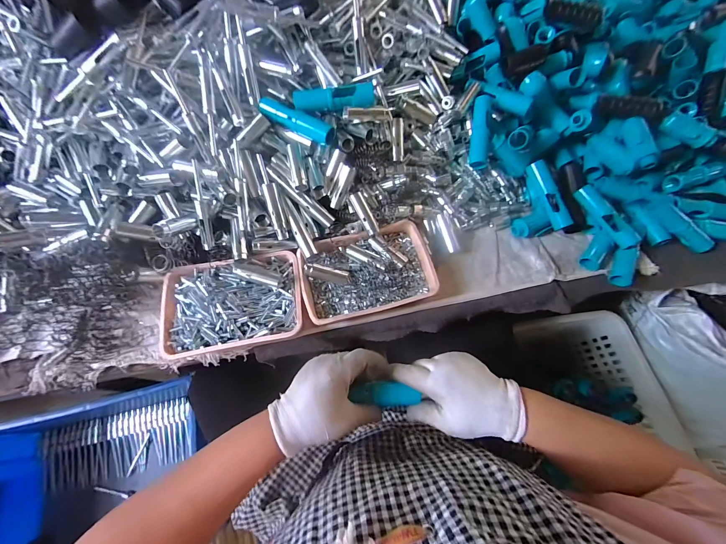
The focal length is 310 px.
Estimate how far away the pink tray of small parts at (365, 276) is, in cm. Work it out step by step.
Opposite edges: (301, 288), (431, 256)
Real size ≈ 21.6 cm
Apparent size = √((431 - 301)² + (288 - 256)²) = 134 px
Depth = focal length · real size / apparent size = 310 · 21.6 / 134 = 50.0 cm
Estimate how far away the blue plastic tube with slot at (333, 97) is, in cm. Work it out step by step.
Opposite edges: (293, 103), (375, 93)
Real size ≈ 12.6 cm
Apparent size = √((375 - 293)² + (103 - 93)²) = 83 px
Depth = focal length · real size / apparent size = 310 · 12.6 / 83 = 47.1 cm
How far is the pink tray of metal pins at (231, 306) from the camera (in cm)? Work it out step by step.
Opposite edges: (160, 310), (302, 310)
Real size ≈ 21.5 cm
Apparent size = 302 - 160 = 142 px
Depth = focal length · real size / apparent size = 310 · 21.5 / 142 = 46.9 cm
